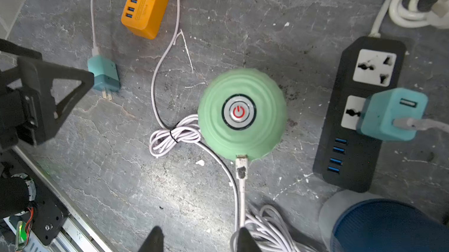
how far do the fingers have to go forward to get to the mint green grinder seen at [241, 112]
[A] 3 centimetres
[B] 5 centimetres
[C] 9 centimetres
[D] 2 centimetres
[C]
Which way should I jog the tool to line it up with the mint green grinder seen at [241, 112], left or right?
[A] left
[B] right
[B]
How far should the fingers shift up or down, in the wrist frame, to be in line with the mint green grinder seen at [241, 112]?
[A] 2 centimetres down
[B] 2 centimetres up
[B]
